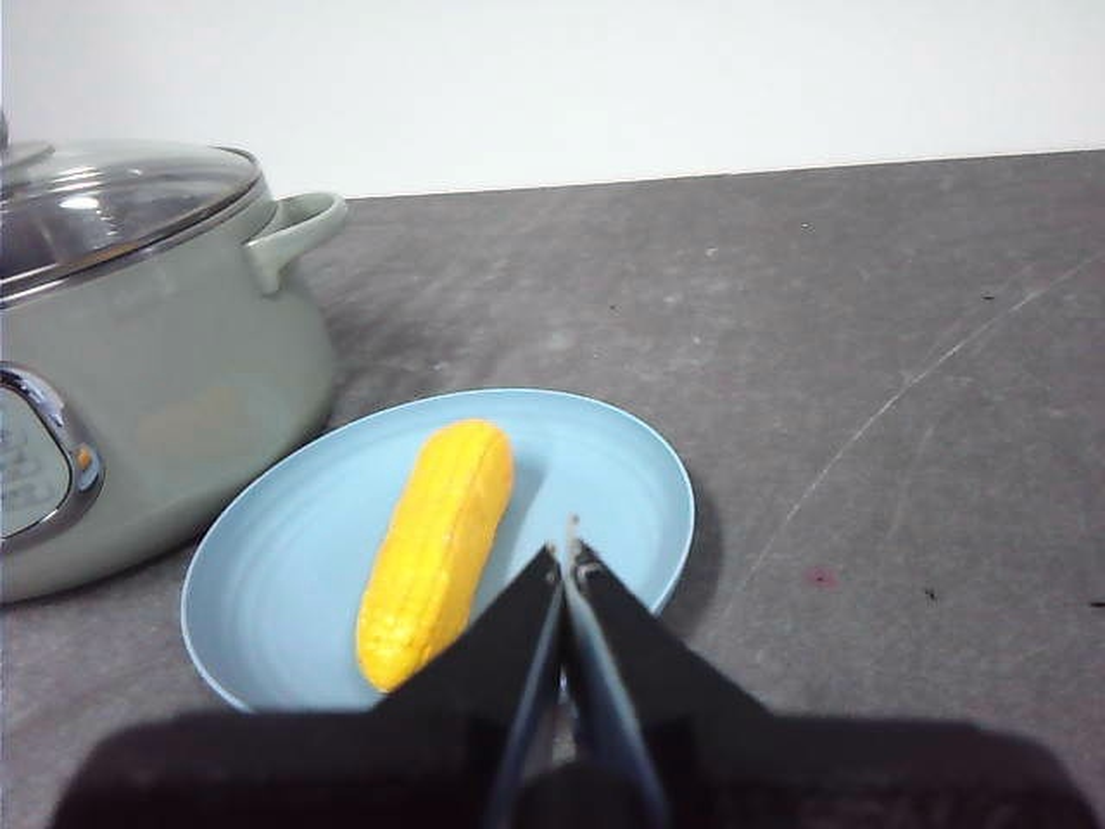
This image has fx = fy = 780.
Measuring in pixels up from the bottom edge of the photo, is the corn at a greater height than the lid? no
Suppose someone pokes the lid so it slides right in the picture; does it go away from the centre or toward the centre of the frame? toward the centre
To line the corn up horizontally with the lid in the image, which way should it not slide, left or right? right
